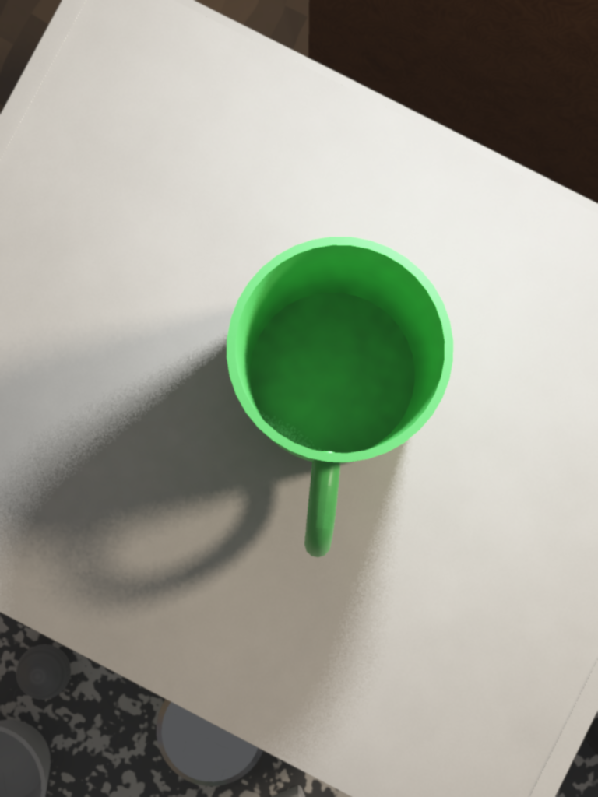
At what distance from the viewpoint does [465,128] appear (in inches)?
50.31

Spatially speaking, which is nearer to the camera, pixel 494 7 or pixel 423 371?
pixel 423 371

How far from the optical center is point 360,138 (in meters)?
0.521

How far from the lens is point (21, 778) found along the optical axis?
87.2cm

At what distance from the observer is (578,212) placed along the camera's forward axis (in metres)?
0.518

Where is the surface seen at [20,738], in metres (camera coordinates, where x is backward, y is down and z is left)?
(-0.803, 0.235, 0.193)

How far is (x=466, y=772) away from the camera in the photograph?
50.3 cm

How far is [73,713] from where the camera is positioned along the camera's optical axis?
0.879 meters

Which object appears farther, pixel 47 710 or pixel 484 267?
pixel 47 710

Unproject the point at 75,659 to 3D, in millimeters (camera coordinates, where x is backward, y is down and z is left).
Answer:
(-881, 199, 170)

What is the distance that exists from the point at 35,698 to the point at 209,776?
6.39 inches

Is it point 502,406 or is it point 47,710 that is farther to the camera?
point 47,710

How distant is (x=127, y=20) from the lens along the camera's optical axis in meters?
0.524

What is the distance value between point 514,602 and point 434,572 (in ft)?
0.122

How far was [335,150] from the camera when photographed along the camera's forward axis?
1.707 feet

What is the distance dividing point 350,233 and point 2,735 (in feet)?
1.782

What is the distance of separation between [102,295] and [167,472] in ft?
0.276

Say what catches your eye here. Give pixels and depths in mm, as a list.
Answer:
- mug (339, 359): 510 mm
